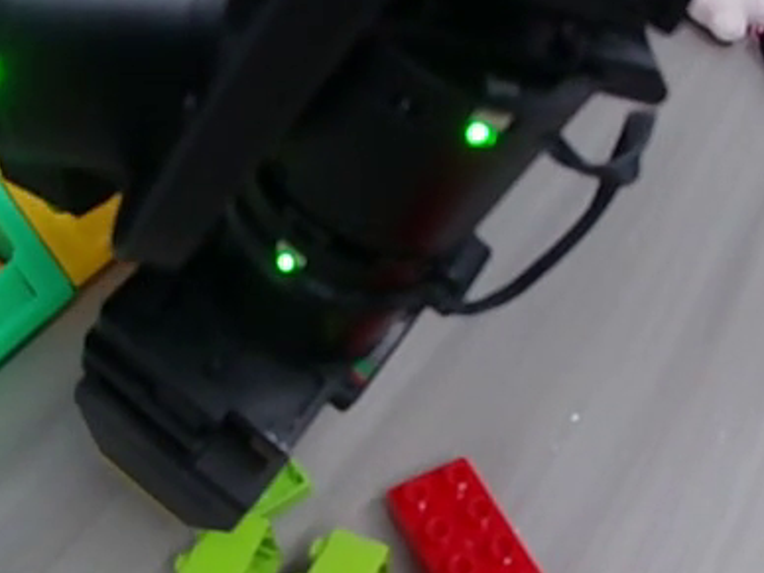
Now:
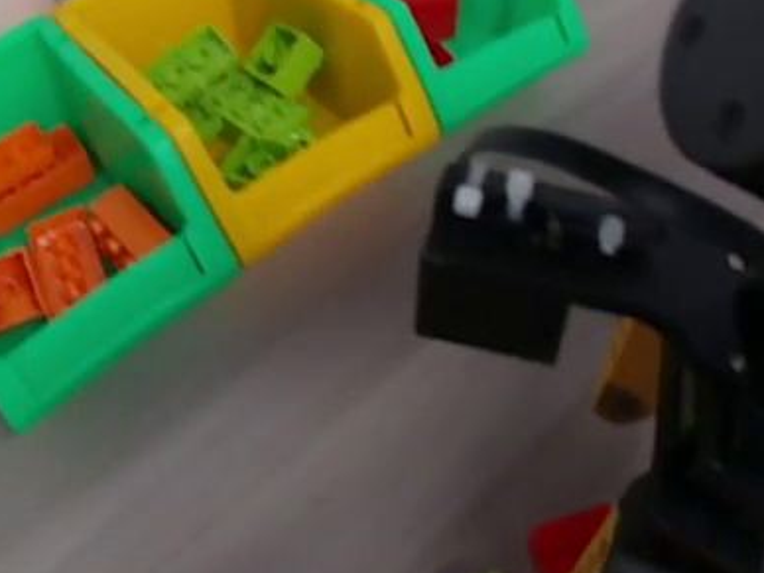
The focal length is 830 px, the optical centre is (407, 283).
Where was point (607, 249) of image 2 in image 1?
moved
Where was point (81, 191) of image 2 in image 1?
out of view
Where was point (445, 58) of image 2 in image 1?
hidden
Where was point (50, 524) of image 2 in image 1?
out of view
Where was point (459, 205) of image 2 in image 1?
hidden
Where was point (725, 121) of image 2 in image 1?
moved
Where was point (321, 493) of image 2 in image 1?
hidden
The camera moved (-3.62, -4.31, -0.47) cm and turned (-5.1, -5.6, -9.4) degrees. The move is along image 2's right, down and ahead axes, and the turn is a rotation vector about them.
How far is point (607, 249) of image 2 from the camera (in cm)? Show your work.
Match in image 1: it moved, so can't triangulate
Estimated depth ≈ 21.4 cm
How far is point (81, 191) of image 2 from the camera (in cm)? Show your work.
Match in image 1: out of view, so can't triangulate
Estimated depth ≈ 40.7 cm
